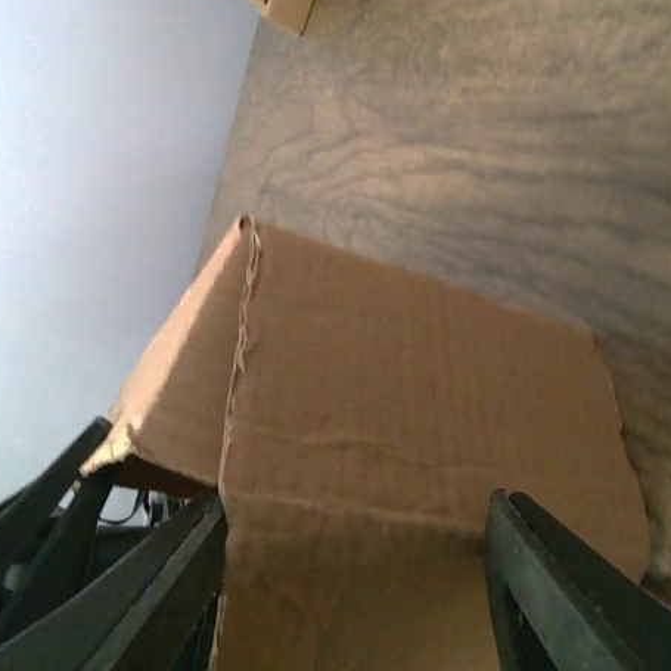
[INFO] the box at column 353, row 397 separation from fingertips: 0.8 inches
